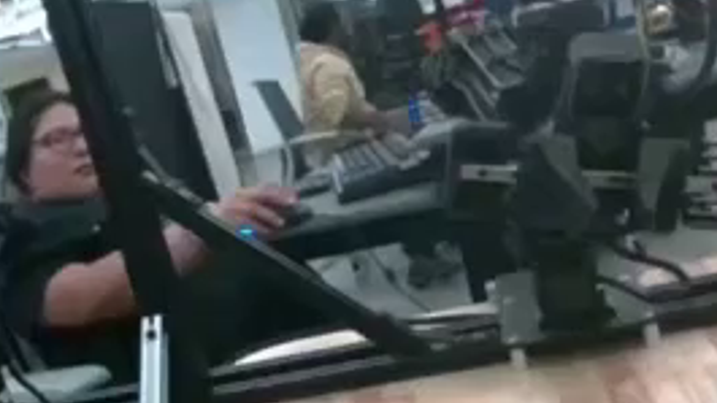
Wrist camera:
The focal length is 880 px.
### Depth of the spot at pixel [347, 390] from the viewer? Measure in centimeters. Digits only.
81.7

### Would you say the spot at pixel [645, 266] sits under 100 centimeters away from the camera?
yes

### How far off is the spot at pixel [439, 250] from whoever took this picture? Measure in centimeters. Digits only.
129.9

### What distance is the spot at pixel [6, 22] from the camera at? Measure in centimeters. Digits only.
438.6

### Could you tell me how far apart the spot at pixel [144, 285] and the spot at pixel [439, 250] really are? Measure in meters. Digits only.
0.573

